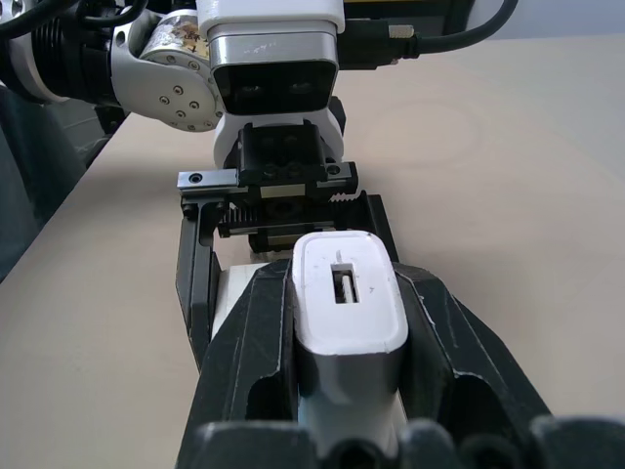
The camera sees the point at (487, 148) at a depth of 296 millimeters.
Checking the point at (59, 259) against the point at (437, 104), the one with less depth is the point at (59, 259).
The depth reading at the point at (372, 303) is 77 millimeters.
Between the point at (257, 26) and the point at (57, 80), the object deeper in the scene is the point at (57, 80).
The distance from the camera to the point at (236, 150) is 171 millimeters.
